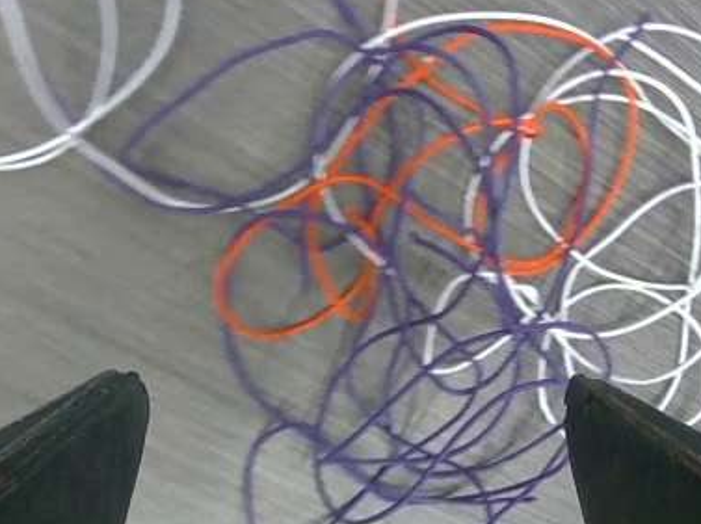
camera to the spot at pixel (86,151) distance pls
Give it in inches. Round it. I'd say 8 in.
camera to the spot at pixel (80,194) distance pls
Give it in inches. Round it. I'd say 8 in.
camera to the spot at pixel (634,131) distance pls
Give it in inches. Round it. I'd say 10 in.
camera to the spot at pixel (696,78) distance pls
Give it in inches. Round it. I'd say 10 in.
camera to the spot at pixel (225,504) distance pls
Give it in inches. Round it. I'd say 9 in.
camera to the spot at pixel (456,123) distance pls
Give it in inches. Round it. I'd say 9 in.
